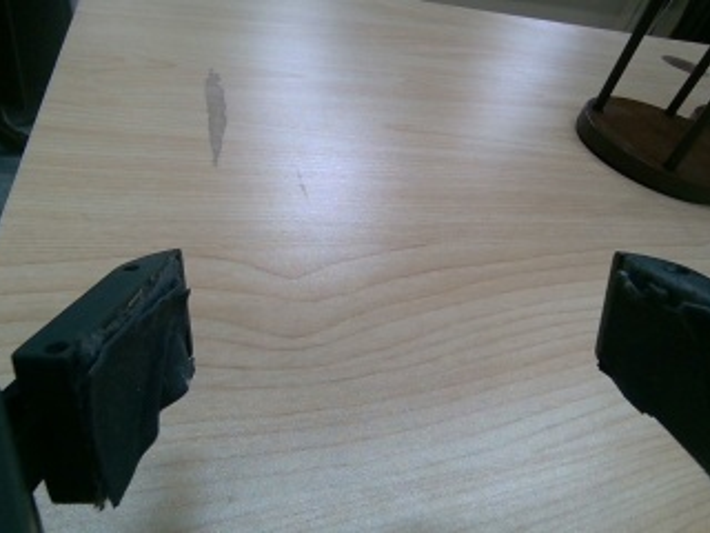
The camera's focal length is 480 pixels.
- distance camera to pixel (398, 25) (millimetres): 391
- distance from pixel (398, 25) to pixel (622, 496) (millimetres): 367
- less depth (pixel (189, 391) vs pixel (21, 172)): pixel (189, 391)
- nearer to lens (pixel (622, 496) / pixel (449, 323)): pixel (622, 496)
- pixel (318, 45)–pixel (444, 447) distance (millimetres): 280
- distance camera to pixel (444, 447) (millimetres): 133
